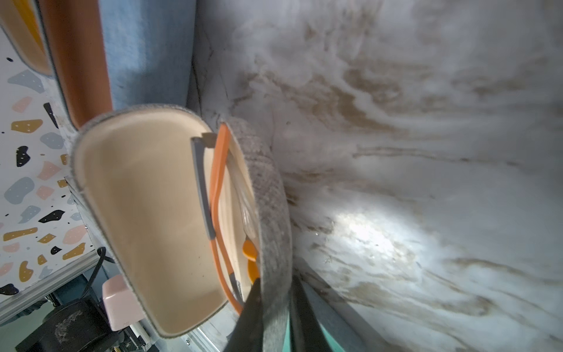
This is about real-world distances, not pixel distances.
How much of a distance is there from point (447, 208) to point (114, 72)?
0.145m

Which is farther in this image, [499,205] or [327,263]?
[327,263]

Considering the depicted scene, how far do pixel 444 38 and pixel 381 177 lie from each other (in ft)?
0.166

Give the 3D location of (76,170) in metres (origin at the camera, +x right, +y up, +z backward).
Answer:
(-0.082, 0.002, -0.081)

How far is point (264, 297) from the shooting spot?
71mm

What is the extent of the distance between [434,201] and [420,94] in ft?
0.137

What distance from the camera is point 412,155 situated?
8.2 centimetres

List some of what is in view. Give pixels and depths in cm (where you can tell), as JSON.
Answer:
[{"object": "counter", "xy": [426, 152], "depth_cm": 7.9}, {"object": "grey glasses case", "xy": [146, 213]}]

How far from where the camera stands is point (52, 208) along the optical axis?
483mm

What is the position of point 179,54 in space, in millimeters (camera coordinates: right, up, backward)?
(-47, 55, -95)

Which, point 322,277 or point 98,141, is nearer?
point 98,141

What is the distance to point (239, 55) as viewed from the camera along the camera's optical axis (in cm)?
10.7

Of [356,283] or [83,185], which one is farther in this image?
[356,283]

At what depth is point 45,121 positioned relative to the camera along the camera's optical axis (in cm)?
39.7

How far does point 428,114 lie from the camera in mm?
75

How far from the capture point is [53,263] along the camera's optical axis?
54.8 cm

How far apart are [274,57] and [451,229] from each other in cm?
10.8

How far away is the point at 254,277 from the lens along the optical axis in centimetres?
11.0
